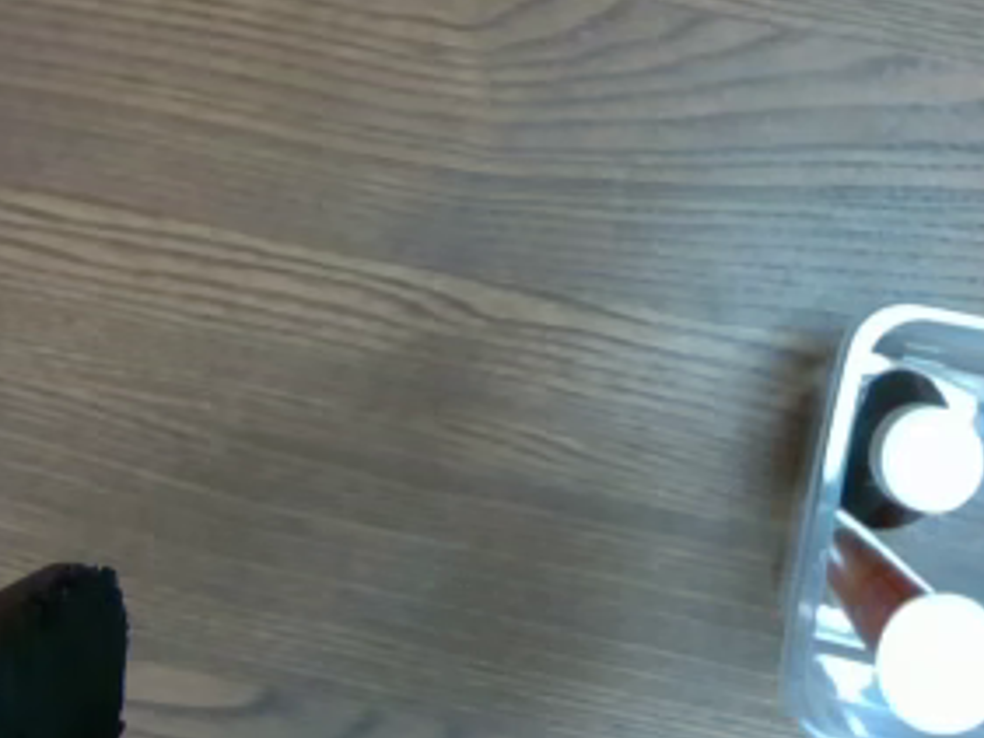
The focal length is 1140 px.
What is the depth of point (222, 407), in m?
0.42
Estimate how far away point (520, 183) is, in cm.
43.9
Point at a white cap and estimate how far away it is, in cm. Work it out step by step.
Position in the image: (943, 648)
Edge pixels: (943, 596), (943, 732)
Size in the image = 732 - 596 = 136 px
Physical size ≈ 3.4 cm
Depth = focal length * physical size / size in the image = 1140 * 3.4 / 136 = 28.5 cm
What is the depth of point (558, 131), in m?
0.44
